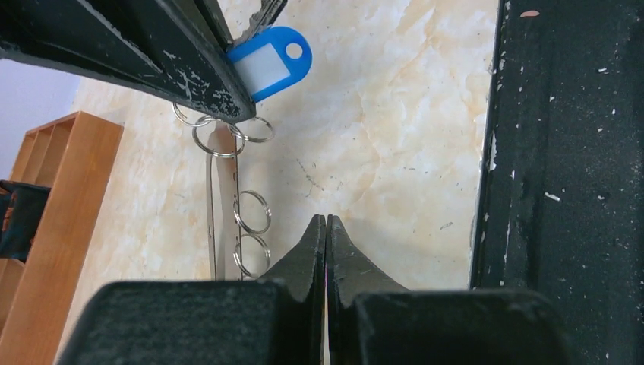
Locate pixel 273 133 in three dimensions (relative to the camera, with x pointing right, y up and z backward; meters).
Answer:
(-0.037, 0.033, -0.222)

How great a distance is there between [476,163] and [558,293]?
57mm

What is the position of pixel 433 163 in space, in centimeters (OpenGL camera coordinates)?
(4.9, 0.9, -15.3)

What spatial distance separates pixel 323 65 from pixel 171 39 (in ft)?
0.39

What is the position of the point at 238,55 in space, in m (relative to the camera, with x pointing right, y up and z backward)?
(-0.033, 0.048, -0.122)

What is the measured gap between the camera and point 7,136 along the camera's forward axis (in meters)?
0.55

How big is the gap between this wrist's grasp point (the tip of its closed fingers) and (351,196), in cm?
3.1

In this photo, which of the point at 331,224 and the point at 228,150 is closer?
the point at 331,224

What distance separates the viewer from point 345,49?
206 mm

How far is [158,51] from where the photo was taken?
11.4cm

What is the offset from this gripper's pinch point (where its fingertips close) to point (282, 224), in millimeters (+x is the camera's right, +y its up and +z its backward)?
(-27, -6, -50)

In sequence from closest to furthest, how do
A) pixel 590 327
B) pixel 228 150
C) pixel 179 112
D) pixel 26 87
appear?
pixel 590 327 → pixel 228 150 → pixel 179 112 → pixel 26 87

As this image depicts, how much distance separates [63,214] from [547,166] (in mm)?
438

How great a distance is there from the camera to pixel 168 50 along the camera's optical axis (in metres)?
0.11

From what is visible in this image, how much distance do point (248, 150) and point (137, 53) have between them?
0.13m

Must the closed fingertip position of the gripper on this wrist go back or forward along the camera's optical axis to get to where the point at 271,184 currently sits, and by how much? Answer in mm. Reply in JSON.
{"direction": "forward", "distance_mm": 66}

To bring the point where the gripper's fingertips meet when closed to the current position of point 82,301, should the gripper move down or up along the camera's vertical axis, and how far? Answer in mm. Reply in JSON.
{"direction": "down", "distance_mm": 106}

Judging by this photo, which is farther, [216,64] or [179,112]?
[179,112]

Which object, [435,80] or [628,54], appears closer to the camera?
[628,54]

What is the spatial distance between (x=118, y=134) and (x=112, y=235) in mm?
130

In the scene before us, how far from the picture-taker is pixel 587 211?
11.2 cm

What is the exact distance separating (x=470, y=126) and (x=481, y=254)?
5.6cm

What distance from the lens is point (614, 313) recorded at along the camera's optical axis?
0.10m

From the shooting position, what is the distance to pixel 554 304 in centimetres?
11.1

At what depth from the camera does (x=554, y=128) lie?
124 millimetres

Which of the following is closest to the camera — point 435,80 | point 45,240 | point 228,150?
point 435,80

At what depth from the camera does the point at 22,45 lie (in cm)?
10.7
